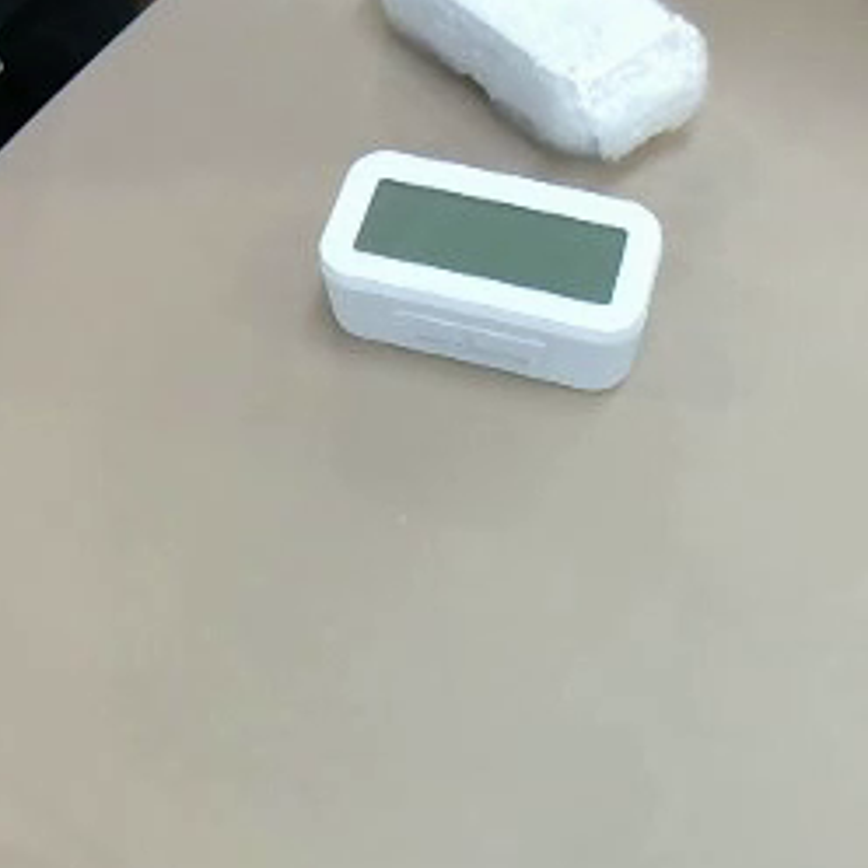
3D distance between the table @ (176,649) and the bare clock @ (491,264) (cm): 20.1
